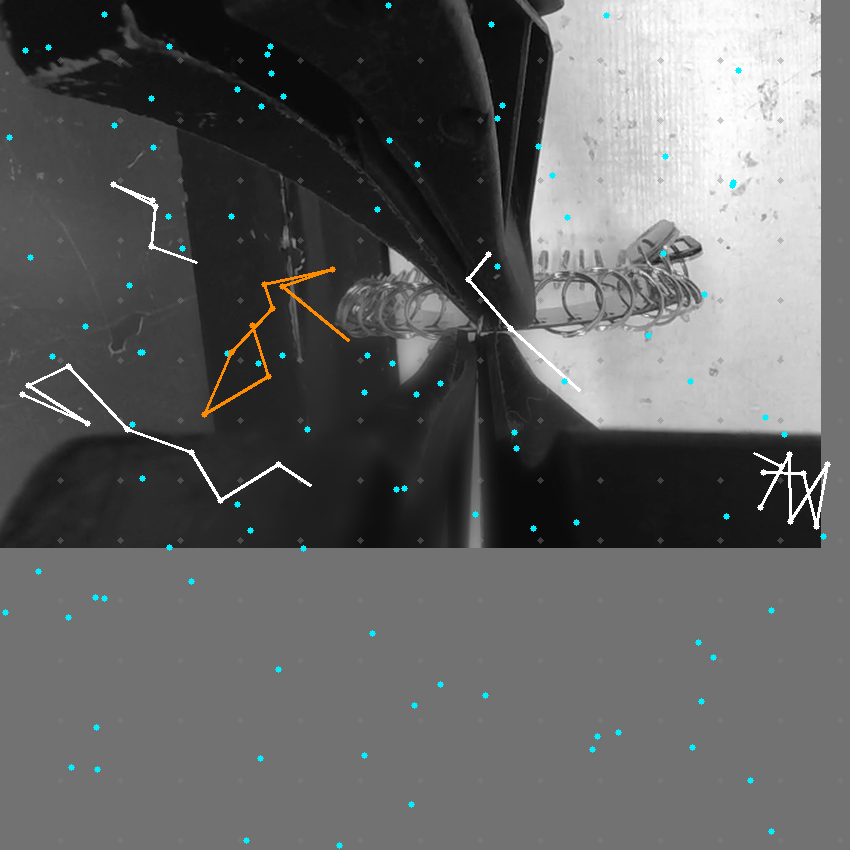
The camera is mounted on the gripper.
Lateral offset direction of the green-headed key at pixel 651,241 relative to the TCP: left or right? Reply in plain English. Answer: The side of the gripper that the green-headed key at pixel 651,241 is on is the right.
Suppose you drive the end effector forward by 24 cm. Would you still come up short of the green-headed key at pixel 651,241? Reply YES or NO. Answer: NO
